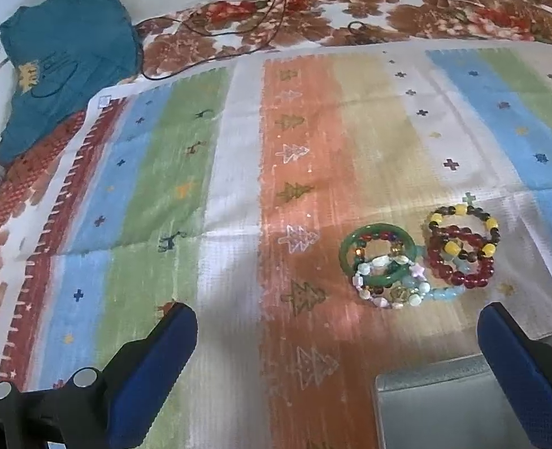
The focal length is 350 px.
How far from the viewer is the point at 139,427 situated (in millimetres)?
74

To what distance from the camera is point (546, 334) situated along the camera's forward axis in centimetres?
23.0

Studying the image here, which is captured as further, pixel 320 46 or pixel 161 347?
pixel 320 46

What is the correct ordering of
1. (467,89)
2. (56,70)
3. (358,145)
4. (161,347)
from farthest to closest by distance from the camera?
1. (56,70)
2. (467,89)
3. (358,145)
4. (161,347)

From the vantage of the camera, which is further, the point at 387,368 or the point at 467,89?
the point at 467,89

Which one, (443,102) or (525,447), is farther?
(443,102)

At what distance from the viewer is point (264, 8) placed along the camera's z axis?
76.9 centimetres

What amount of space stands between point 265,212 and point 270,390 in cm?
19.5

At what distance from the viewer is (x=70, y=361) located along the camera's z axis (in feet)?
1.02

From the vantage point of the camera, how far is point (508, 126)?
0.40 m

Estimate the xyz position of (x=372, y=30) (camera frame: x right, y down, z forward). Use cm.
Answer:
(19.5, -42.0, 64.7)

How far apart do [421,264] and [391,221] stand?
0.193 ft

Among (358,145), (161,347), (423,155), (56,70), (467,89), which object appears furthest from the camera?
(56,70)

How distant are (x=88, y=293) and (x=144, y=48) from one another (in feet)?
2.14

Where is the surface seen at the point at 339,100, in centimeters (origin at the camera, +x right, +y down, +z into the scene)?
(9.2, -18.9, 49.8)

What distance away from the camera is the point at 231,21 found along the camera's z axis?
76.0cm

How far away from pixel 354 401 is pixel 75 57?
0.88 metres

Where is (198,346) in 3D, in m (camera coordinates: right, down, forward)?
(-0.075, 0.111, 0.301)

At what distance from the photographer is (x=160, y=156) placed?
492 millimetres

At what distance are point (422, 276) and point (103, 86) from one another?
0.75m

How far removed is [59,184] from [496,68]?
0.82m

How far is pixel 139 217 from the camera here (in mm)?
423

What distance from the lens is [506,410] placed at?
20.5cm
